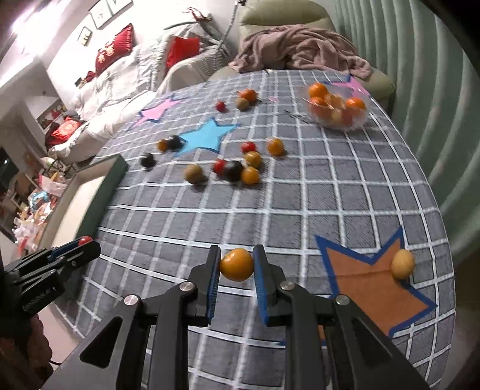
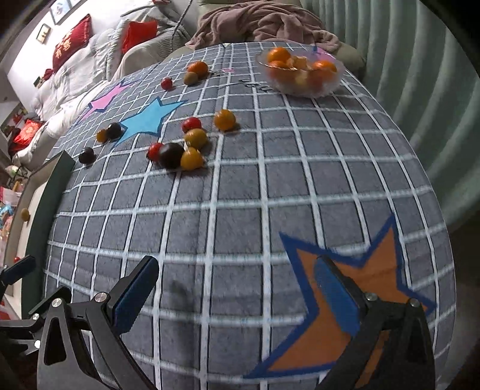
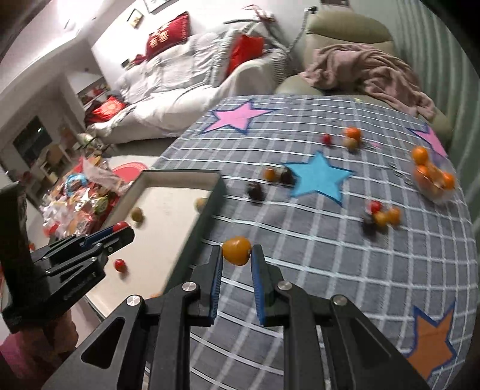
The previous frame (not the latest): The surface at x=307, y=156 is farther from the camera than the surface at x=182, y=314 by 5.0 centimeters.
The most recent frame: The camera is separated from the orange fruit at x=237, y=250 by 11.8 centimeters.
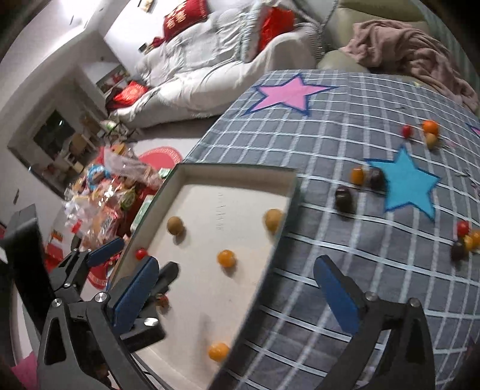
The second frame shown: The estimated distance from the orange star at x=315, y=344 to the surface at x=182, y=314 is 9.2 centimeters.
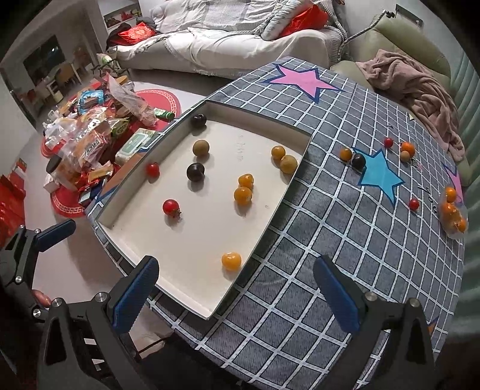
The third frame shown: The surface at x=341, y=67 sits 57.6 centimeters from the camera.
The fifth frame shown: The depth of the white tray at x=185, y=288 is 20.2 centimeters.
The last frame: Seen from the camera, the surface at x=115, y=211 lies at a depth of 24.4 centimeters.
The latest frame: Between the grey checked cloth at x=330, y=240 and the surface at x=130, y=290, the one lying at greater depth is the grey checked cloth at x=330, y=240.
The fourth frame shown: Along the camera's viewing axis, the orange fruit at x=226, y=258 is 19.6 centimeters out.
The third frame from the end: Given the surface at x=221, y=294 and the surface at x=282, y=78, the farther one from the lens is the surface at x=282, y=78.
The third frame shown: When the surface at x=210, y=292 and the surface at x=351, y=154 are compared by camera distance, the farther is the surface at x=351, y=154.
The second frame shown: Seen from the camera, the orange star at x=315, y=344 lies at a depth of 8.6 centimeters.
